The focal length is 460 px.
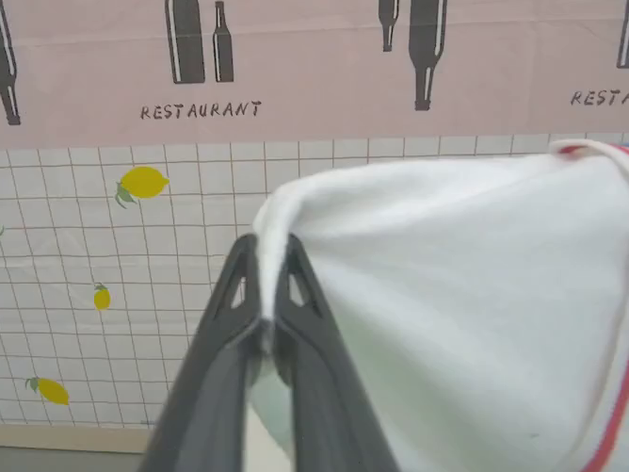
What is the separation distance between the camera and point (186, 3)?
1.900 feet

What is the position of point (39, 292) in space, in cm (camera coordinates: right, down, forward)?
(-47.0, 9.8, 73.7)

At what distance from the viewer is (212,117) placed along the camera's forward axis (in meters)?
0.641

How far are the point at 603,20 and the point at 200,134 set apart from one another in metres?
0.550

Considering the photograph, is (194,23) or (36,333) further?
(36,333)

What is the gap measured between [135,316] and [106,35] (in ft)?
1.472

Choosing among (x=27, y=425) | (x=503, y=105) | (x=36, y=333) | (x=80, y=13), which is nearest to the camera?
(x=80, y=13)

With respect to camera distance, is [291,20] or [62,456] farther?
[62,456]

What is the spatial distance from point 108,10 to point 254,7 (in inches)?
7.73

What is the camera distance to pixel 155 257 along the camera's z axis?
722 mm

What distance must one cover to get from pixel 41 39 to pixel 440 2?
1.756 ft

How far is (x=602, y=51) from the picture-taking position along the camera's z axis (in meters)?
0.639

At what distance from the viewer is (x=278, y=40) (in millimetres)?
607

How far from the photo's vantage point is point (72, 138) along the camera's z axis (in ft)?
2.094

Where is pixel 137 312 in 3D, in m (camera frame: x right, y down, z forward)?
(-0.302, 0.130, 0.761)

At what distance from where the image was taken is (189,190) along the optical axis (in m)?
0.682

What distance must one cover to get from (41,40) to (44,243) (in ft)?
1.033

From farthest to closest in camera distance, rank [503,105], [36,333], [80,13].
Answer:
[36,333], [503,105], [80,13]

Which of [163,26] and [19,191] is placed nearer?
[163,26]

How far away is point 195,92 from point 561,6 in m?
0.488

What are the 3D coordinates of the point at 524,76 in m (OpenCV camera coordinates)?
(0.278, -0.213, 0.647)

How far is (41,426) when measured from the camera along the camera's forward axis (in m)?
0.854

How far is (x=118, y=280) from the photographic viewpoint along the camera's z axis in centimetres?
73.4
